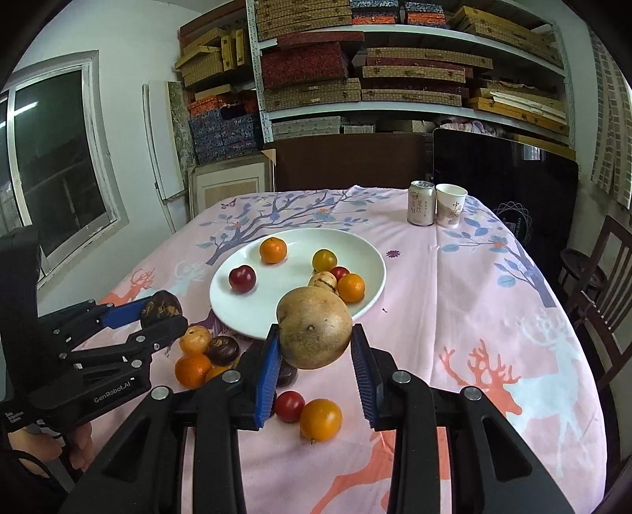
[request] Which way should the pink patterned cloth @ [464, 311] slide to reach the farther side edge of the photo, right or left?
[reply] Left.
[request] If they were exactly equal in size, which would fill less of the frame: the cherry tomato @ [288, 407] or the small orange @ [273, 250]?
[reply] The small orange.
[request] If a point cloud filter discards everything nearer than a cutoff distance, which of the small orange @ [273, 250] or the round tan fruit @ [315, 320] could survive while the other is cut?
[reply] The small orange.
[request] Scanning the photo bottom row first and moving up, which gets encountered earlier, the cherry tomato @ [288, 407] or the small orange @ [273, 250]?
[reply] The cherry tomato.
